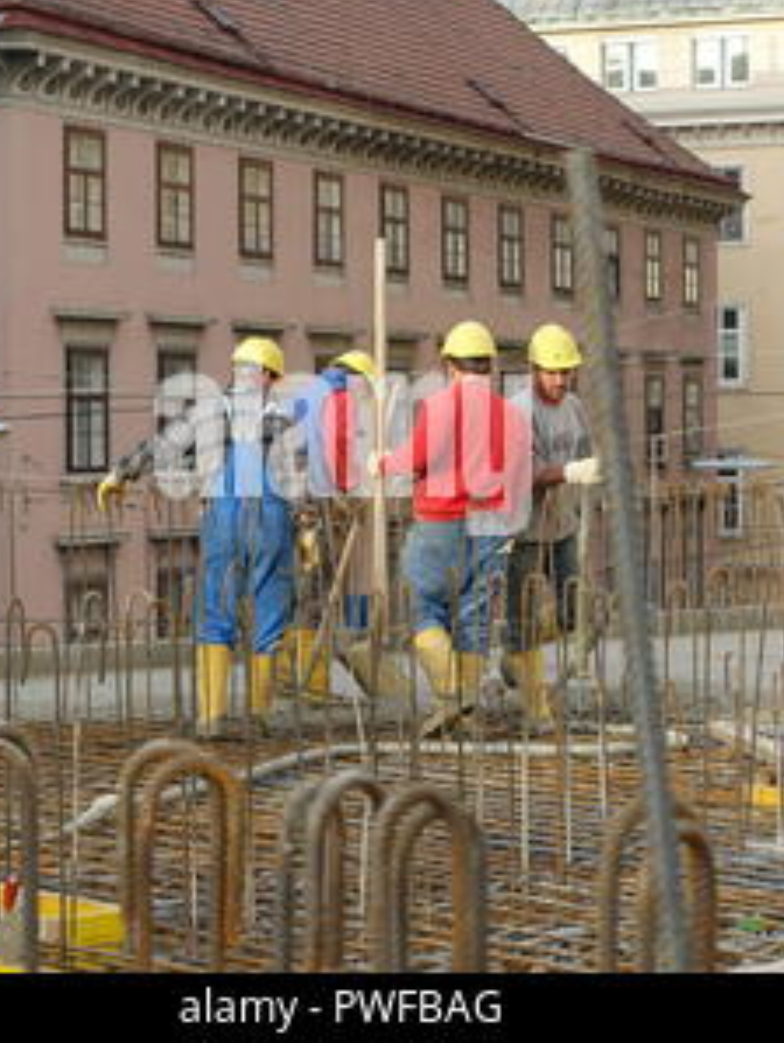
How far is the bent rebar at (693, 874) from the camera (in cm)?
445.3
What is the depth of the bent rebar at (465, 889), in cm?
428.5
